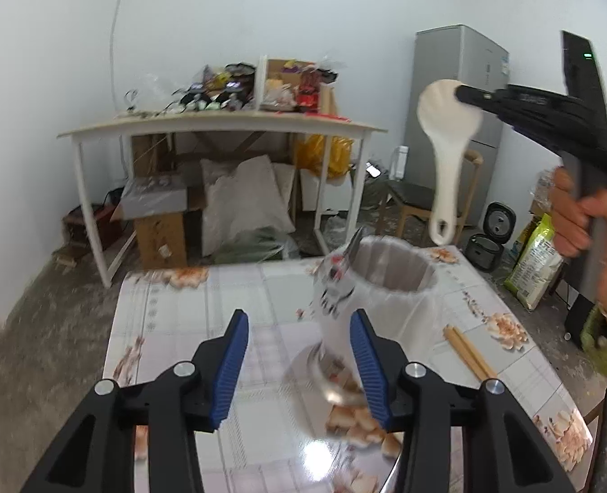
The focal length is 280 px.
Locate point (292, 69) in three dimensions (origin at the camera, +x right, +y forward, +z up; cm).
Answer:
(-7.3, 167.3, 125.3)

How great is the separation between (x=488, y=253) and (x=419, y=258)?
1.583 meters

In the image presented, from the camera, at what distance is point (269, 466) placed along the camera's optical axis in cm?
20.5

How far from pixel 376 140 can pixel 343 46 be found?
85.1 cm

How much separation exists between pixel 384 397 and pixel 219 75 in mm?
1862

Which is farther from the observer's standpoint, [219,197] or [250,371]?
[219,197]

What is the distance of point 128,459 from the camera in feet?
0.161

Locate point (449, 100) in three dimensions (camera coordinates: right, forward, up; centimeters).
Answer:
(14.3, 21.6, 14.2)

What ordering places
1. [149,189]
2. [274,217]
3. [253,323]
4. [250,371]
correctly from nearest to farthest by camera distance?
[250,371], [253,323], [149,189], [274,217]

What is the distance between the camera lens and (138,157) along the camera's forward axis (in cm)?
137.3

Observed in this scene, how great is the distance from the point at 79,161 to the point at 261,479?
1127 mm

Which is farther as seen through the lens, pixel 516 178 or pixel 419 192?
pixel 516 178

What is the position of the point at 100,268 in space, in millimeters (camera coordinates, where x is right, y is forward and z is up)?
(-900, 989, -96)

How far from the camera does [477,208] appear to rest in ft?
6.662

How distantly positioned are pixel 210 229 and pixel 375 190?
1274mm

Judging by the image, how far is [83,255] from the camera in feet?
3.926

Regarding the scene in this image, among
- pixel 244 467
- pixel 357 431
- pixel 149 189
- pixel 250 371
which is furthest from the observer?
pixel 149 189

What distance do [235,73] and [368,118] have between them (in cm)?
112.1

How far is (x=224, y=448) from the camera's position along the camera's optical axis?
216 millimetres

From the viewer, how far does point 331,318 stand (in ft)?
0.779

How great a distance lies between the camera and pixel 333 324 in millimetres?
234

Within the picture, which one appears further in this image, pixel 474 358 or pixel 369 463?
pixel 474 358

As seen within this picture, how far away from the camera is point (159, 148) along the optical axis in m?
1.497
